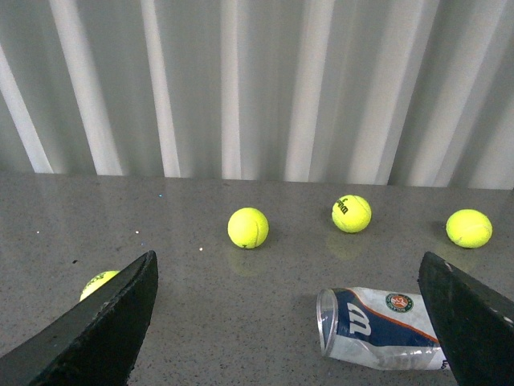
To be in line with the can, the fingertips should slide eleven centimetres to the right.
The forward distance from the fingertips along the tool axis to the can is fourteen centimetres.
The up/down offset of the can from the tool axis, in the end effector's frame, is twenty-one centimetres down.
